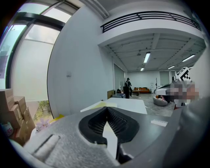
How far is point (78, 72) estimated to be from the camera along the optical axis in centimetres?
95.9

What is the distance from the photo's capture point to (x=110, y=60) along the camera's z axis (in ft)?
7.422

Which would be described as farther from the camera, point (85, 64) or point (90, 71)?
point (90, 71)

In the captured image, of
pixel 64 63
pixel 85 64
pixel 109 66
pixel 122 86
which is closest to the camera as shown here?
pixel 64 63

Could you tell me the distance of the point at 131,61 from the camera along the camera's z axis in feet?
10.741

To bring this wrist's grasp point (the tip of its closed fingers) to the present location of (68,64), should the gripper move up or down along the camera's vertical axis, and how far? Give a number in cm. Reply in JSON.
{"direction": "up", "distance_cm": 41.2}

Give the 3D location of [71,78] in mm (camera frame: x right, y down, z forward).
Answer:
(-645, -100, 843)

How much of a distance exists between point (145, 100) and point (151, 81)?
3.083 metres

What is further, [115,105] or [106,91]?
[106,91]

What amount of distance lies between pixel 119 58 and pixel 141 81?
3.950m

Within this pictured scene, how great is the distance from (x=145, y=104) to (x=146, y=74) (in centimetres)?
393.9

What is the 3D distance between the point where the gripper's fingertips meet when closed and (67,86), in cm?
96.2

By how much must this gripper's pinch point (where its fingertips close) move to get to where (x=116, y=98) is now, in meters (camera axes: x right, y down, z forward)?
(0.194, 0.240, 0.792)

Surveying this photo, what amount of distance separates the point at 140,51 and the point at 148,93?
188.11 inches

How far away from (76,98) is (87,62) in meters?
0.891

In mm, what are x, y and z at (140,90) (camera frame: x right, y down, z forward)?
(3987, 826, 4885)

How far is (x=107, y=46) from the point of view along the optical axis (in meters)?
1.834

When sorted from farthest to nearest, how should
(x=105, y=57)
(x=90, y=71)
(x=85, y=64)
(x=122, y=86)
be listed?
(x=122, y=86) > (x=105, y=57) > (x=90, y=71) > (x=85, y=64)

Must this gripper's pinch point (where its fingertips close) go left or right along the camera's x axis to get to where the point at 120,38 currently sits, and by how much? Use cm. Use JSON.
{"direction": "right", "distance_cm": 43.8}

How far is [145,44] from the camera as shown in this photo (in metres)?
1.423

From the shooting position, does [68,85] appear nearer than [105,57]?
Yes

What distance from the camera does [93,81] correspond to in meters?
1.345

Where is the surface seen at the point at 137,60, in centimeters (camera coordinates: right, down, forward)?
(228.4, -164.0, 299.5)

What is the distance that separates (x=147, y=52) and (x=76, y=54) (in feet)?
8.604

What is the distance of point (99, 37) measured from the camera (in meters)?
1.423

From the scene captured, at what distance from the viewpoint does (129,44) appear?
1.617 m

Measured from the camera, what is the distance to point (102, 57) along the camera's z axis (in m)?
1.687
